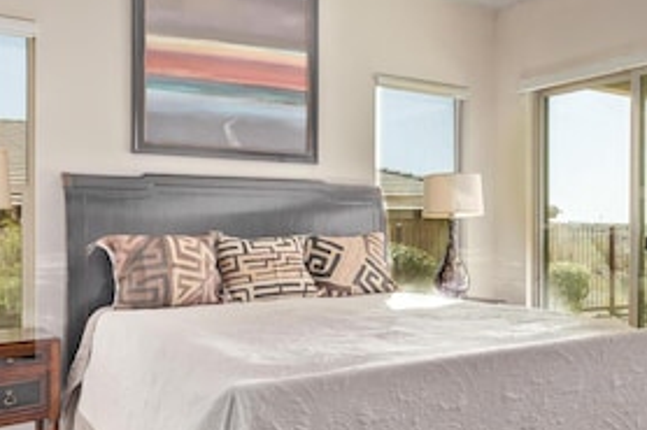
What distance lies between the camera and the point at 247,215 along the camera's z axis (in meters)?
3.97

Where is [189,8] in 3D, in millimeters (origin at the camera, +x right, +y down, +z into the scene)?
(-736, -1158, 3924)

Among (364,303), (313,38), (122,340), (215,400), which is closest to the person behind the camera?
(215,400)

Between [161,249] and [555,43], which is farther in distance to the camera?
[555,43]

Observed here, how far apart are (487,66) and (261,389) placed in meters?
4.04

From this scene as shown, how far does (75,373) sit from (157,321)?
0.78 meters

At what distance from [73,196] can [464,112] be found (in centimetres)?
286

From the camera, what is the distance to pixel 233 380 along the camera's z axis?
1795mm

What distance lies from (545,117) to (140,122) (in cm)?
289

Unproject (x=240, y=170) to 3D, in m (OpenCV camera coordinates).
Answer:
(-0.47, -0.26, 4.08)

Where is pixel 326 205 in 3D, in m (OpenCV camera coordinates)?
(0.04, -0.05, 4.21)

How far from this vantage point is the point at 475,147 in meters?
5.08

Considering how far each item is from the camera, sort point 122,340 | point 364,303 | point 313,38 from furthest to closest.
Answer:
point 313,38
point 364,303
point 122,340

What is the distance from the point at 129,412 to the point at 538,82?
140 inches

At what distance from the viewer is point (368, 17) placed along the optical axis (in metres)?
4.58

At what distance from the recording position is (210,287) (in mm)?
3387

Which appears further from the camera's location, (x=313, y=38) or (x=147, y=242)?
(x=313, y=38)

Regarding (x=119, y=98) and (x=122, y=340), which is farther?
(x=119, y=98)

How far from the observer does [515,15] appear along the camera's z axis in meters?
5.00

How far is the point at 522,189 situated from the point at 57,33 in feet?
10.7

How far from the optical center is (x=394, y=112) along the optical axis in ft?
15.6

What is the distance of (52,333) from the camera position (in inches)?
138

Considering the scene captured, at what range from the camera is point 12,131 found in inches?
137
